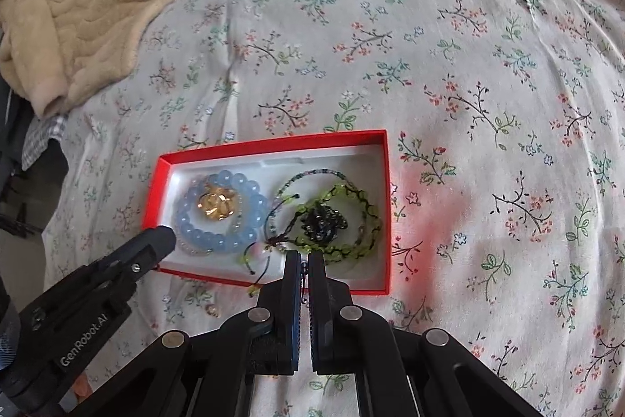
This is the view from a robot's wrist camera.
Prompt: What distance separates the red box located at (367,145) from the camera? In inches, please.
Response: About 6.6in

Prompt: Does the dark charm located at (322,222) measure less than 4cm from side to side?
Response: Yes

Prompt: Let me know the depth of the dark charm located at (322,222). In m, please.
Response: About 0.162m

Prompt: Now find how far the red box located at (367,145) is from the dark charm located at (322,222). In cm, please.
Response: About 5.5cm

